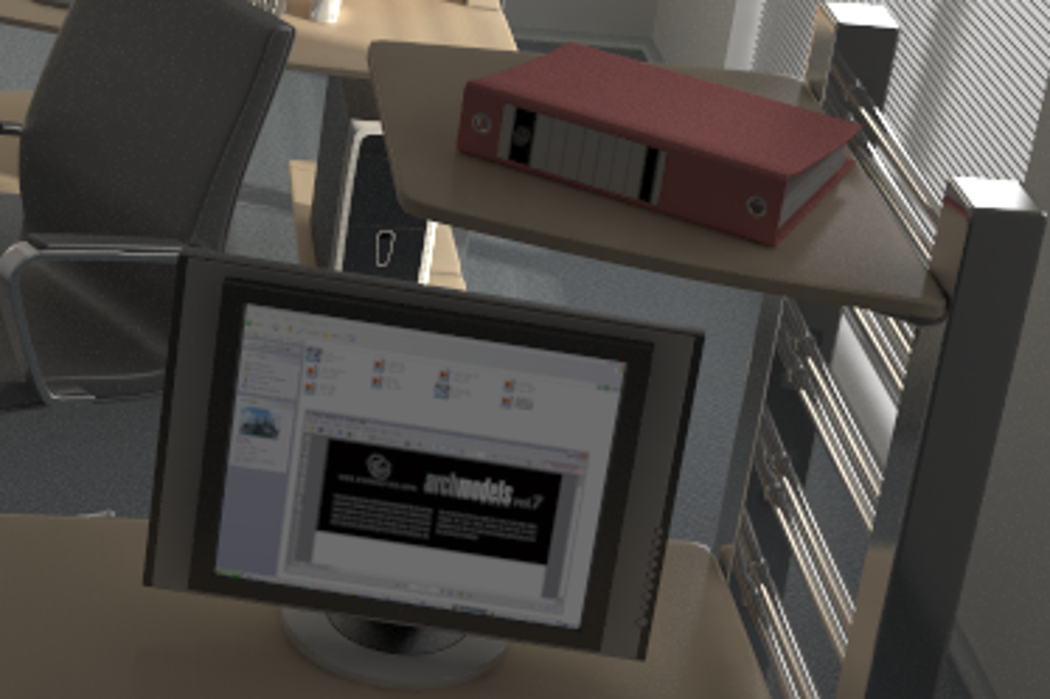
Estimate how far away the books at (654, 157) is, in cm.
239.9
